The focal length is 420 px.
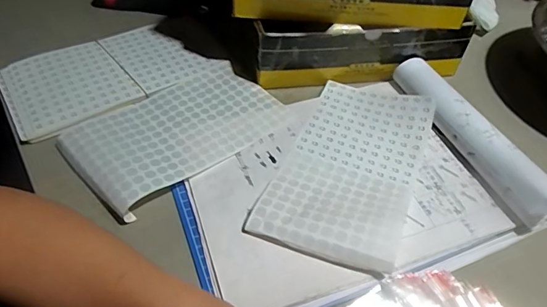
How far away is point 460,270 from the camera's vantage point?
35.5cm

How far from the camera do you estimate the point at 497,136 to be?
400 millimetres

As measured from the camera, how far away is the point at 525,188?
0.371 meters

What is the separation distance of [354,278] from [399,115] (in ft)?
0.637

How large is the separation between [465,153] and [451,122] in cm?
3.5

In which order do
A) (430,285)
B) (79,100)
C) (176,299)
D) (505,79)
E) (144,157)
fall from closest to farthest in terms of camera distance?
(176,299) → (430,285) → (144,157) → (79,100) → (505,79)

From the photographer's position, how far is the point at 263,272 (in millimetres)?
340

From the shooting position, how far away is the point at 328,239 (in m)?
0.343

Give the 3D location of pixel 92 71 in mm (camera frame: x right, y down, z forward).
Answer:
(-204, -93, 471)

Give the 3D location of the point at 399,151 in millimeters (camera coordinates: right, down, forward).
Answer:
(128, -2, 426)

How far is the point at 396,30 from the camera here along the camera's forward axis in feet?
1.492

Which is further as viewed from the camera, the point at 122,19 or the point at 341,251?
the point at 122,19

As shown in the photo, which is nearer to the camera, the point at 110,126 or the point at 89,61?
the point at 110,126

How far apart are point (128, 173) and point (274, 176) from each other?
133 millimetres

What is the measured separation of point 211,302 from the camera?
0.274 metres

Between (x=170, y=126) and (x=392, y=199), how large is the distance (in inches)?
9.06

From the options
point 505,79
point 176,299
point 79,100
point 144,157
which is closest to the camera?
point 176,299

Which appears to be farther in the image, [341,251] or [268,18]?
[268,18]

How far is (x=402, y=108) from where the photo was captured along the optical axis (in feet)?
1.500

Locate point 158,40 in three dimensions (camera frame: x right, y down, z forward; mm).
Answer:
(-142, -140, 519)

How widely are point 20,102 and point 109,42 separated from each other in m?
0.126

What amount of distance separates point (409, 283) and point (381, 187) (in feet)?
0.309

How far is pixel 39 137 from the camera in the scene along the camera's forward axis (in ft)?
1.371
